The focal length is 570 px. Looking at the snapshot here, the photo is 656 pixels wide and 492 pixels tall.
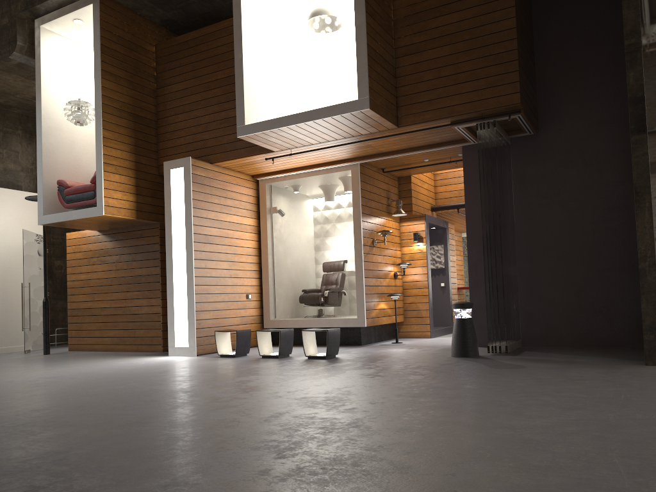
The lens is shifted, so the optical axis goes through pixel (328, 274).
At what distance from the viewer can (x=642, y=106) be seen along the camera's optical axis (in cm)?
573

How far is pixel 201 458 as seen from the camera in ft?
9.44

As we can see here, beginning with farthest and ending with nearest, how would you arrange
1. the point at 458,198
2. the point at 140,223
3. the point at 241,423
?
the point at 458,198, the point at 140,223, the point at 241,423

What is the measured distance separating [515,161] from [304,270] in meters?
4.64

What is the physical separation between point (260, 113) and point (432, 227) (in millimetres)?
4743

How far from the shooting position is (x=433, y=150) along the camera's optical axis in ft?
28.4

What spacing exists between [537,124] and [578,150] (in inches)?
26.3

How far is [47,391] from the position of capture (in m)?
5.48

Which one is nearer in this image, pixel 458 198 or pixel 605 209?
pixel 605 209

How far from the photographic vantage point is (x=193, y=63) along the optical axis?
31.0ft

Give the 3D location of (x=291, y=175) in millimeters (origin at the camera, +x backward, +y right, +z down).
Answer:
(-9964, -636, -1730)

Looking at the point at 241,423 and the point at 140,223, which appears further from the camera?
the point at 140,223

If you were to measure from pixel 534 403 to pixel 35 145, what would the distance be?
12252 millimetres

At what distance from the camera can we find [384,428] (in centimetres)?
337

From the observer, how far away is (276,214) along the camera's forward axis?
1049 cm

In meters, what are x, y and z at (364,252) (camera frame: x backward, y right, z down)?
(-9.33, 0.60, -0.37)

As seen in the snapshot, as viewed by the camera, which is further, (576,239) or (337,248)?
(337,248)

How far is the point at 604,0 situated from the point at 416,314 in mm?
5721

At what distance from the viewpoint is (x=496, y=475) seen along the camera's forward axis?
7.97ft

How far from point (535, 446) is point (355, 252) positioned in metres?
6.62

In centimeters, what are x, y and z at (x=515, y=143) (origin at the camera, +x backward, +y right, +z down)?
(-827, 273, -191)

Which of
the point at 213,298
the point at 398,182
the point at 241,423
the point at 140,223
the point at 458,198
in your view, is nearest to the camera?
the point at 241,423

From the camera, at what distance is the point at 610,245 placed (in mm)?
7642
